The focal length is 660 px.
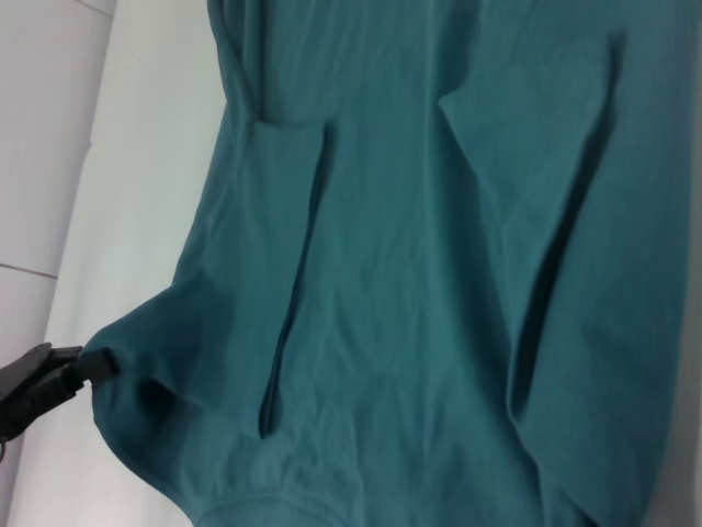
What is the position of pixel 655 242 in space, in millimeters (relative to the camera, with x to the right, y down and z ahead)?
(103, -9, 233)

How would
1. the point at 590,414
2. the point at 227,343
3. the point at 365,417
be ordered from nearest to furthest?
the point at 590,414, the point at 365,417, the point at 227,343

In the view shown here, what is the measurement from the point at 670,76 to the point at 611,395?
0.113 metres

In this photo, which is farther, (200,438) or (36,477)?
(36,477)

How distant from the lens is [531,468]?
0.797ft

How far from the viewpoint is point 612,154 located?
0.246 metres

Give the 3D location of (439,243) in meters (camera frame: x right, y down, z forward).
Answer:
(0.037, -0.011, 0.301)

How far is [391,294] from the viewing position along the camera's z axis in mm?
328

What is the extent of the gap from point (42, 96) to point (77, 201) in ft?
0.520

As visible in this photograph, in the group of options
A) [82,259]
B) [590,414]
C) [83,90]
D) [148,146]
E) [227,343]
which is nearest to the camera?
[590,414]

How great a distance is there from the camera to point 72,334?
30.17 inches

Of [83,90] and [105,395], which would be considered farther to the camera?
[83,90]

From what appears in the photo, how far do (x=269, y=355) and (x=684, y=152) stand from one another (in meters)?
0.253

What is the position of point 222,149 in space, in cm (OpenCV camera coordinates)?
(-10.5, -9.1, 51.6)

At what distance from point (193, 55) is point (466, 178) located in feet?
1.443

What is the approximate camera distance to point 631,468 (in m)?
0.220

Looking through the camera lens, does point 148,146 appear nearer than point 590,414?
No

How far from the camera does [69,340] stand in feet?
2.539

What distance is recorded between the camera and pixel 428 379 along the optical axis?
0.958ft

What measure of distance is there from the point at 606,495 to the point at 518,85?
0.552 ft

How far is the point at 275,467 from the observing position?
369mm

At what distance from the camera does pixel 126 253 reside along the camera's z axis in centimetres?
68.0

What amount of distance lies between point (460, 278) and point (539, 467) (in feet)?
0.281
